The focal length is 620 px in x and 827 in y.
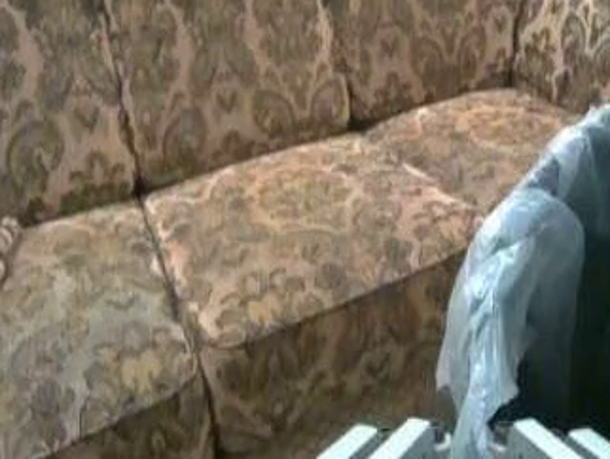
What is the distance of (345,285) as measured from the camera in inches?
42.00

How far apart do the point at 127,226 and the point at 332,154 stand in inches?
18.37

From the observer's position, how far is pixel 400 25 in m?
1.66

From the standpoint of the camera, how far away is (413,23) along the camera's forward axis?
1666 millimetres

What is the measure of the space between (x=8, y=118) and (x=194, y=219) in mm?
408

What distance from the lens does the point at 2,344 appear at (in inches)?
42.03

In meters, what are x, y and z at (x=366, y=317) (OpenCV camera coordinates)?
(0.109, 0.113, 1.071)

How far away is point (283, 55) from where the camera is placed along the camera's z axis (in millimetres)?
1580

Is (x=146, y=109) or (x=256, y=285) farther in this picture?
(x=146, y=109)

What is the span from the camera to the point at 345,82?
165.5 cm

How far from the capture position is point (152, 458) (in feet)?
3.27

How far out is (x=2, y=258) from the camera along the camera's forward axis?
1273 millimetres

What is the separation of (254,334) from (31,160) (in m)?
0.68

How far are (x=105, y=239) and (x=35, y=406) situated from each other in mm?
406

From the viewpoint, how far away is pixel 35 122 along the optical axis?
4.679ft

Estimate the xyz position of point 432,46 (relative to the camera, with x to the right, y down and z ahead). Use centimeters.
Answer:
(35.8, -38.6, 169.0)

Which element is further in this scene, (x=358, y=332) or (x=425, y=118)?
(x=425, y=118)

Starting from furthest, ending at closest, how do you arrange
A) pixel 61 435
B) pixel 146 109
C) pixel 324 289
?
pixel 146 109 → pixel 324 289 → pixel 61 435

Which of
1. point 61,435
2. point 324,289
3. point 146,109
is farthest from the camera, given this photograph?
point 146,109

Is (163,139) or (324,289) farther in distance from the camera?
(163,139)

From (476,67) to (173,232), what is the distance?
0.94 m

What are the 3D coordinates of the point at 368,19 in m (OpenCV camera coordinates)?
(0.171, -0.421, 1.640)
